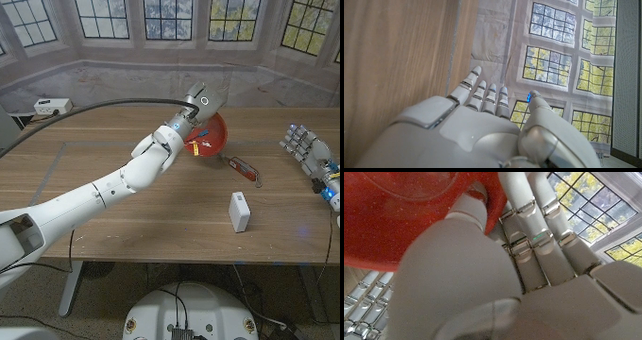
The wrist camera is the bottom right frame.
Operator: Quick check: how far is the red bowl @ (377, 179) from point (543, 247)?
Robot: Around 6.8 inches
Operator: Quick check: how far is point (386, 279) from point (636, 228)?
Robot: Around 25.7 inches
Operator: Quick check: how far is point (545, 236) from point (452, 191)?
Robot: Around 4.7 inches
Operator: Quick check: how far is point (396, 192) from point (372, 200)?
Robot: Around 0.8 inches
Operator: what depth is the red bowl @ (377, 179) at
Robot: Around 6.8 inches
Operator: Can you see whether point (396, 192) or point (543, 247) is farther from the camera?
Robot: Point (396, 192)
